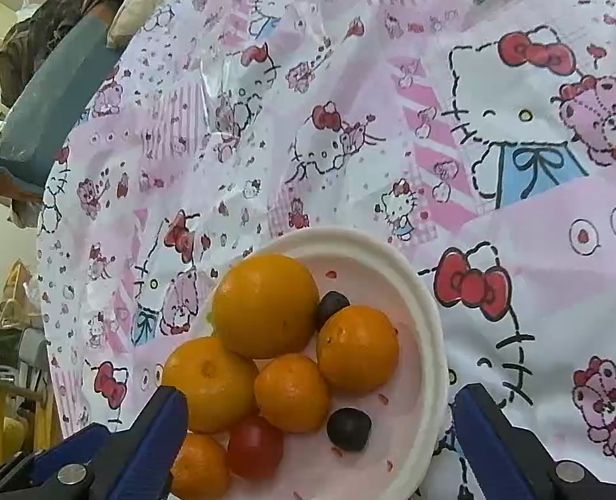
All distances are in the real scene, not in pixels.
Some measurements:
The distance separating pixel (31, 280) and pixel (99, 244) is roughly 174.1 cm.
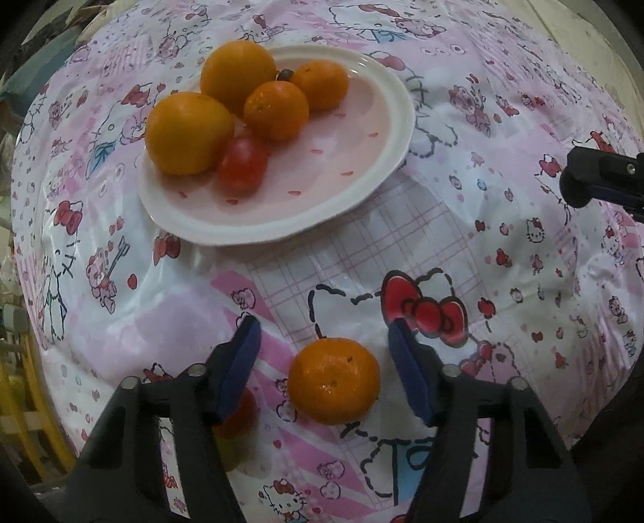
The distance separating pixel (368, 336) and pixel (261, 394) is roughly 6.6 cm.
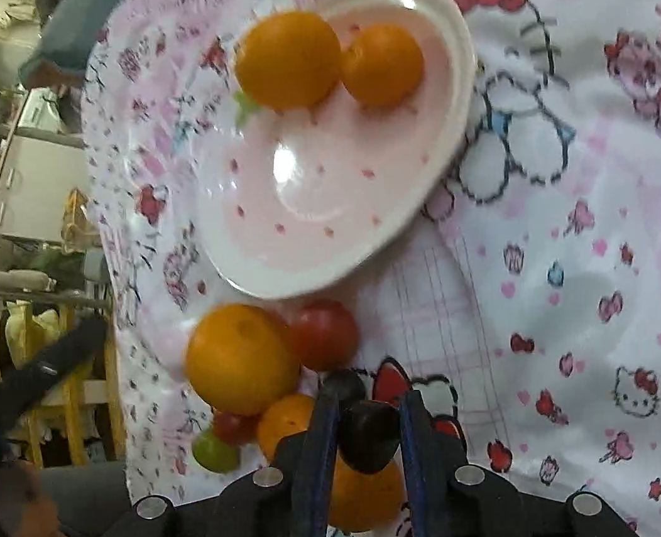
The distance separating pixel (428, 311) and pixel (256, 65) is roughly 16.8 cm.
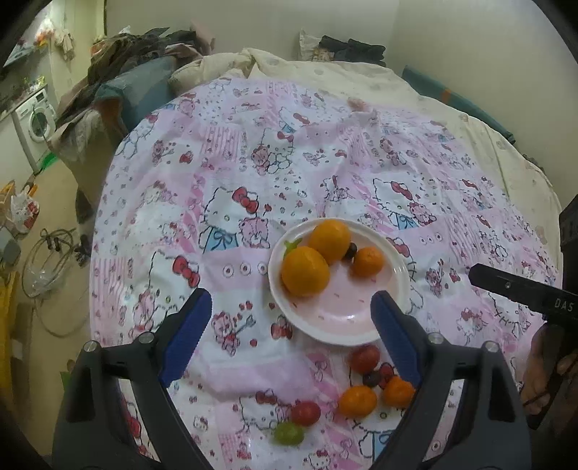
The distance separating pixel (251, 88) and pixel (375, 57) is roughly 114.0 cm.
